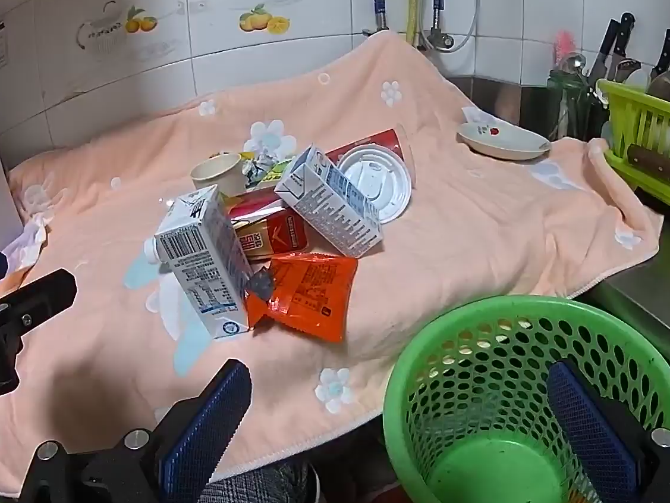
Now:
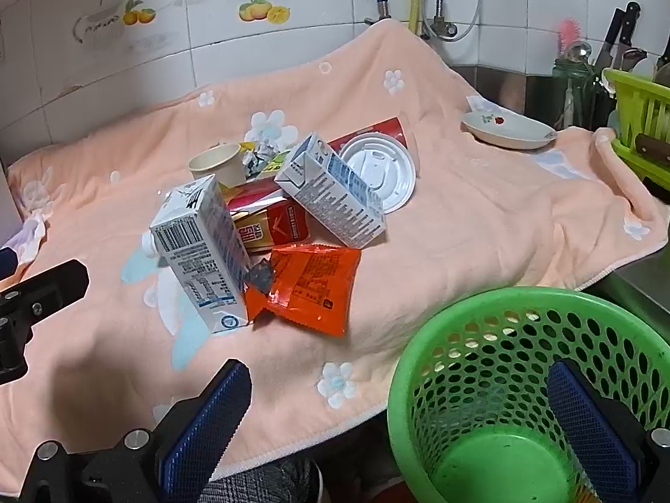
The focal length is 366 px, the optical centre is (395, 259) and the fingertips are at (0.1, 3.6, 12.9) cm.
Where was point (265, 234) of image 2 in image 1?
[265, 243]
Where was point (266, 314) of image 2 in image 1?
[266, 321]
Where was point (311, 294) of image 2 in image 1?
[310, 301]
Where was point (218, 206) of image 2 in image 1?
[221, 215]
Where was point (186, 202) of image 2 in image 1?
[190, 211]
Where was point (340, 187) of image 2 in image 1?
[338, 198]
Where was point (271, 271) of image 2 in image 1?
[271, 279]
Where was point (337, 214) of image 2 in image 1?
[336, 224]
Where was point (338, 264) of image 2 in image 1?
[336, 272]
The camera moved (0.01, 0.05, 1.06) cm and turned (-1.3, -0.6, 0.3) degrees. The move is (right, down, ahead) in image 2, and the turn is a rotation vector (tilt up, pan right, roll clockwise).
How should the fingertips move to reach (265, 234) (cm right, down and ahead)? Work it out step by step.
In image 1: (265, 243)
Lens distortion: small
With the camera's turn undone = (265, 243) rotated by (1.3, 0.6, -0.3) degrees = (269, 235)
Shift in x = 269 - 265 = 4 px, too small to triangulate
Depth by eye: about 33.6 cm
Right of the camera: about -12.5 cm
Down from the camera: about -2.4 cm
From the fingertips = (right, down, depth) - fingertips = (-12.5, -2.4, 33.6) - (0.1, 3.6, 12.9) = (-12.6, -6.0, 20.7) cm
Between the fingers? no
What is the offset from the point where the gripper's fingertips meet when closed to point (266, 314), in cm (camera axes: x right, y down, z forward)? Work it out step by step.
In image 1: (266, 321)
Lens distortion: small
With the camera's turn undone = (266, 321) rotated by (1.3, 0.6, -0.3) degrees = (271, 313)
Shift in x = 271 - 266 = 5 px, too small to triangulate
Depth by eye: about 27.7 cm
Right of the camera: about -10.3 cm
Down from the camera: about 4.4 cm
From the fingertips = (right, down, depth) - fingertips = (-10.3, 4.4, 27.7) - (0.1, 3.6, 12.9) = (-10.4, 0.8, 14.8) cm
Between the fingers? no
